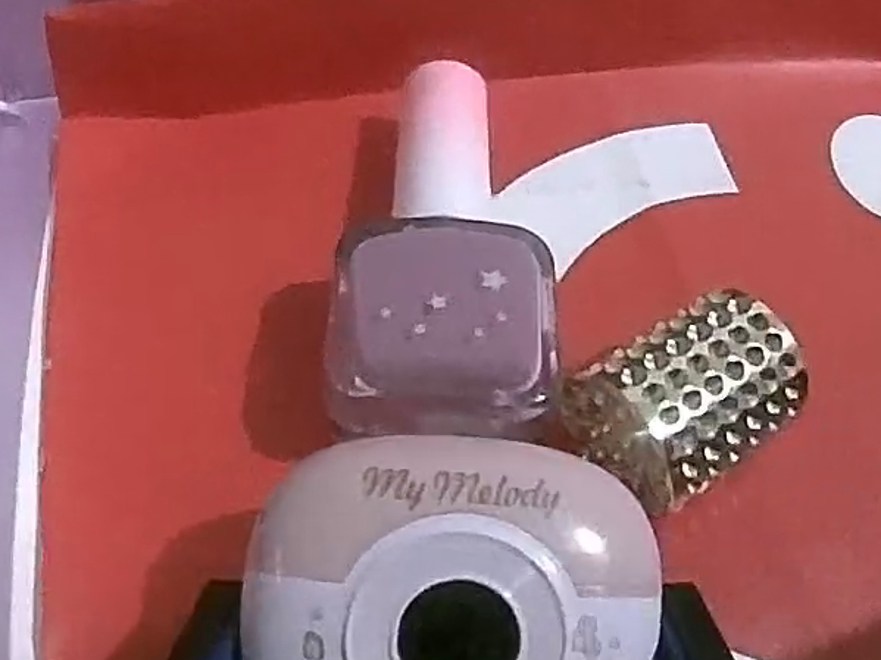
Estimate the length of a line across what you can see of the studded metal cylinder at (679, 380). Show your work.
True size ≈ 2.4 cm
Opposite edges: (649, 332), (733, 467)
Size in pixels = √((733 − 649)² + (467 − 332)²) = 159 px
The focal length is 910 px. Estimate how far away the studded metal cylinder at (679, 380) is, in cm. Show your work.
Distance from the camera = focal length × true size ÷ size in pixels = 910 × 2.4 ÷ 159 = 13.7 cm
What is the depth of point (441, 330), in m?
0.131
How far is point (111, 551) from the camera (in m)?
0.129
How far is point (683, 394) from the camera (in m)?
0.126
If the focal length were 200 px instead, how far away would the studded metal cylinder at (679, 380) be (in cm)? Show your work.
Distance from the camera = focal length × true size ÷ size in pixels = 200 × 2.4 ÷ 159 = 3.0 cm
